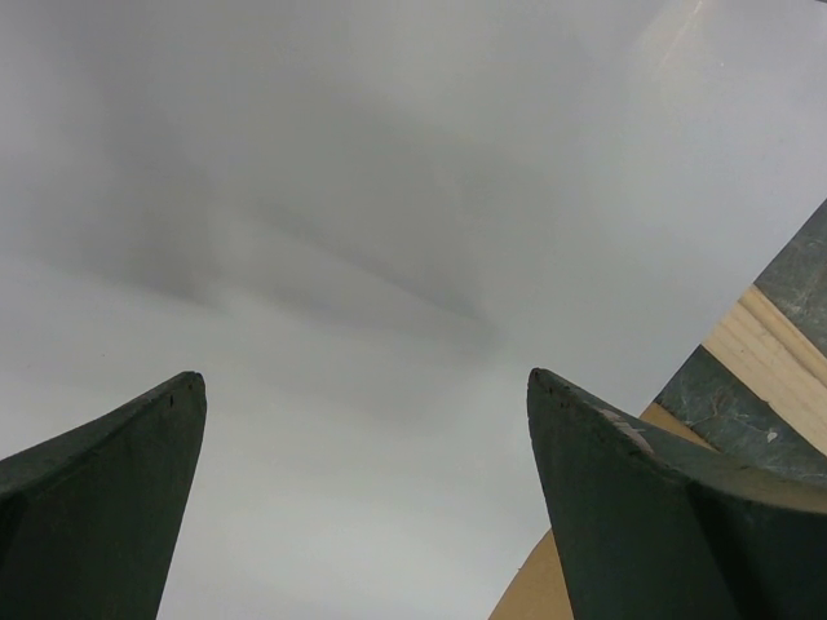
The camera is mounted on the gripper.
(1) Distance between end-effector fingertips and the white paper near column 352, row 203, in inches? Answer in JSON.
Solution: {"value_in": 2.0}
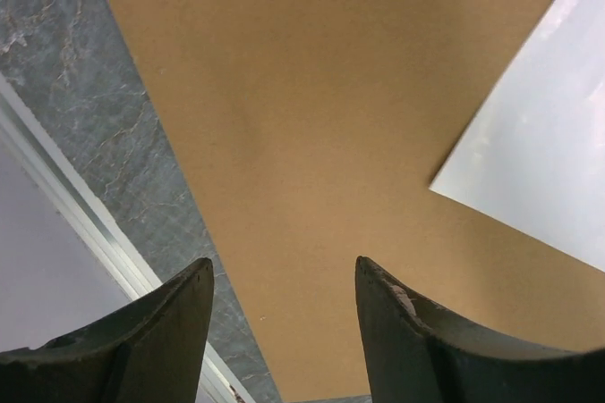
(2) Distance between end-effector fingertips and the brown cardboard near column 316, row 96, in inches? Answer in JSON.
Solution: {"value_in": 4.7}
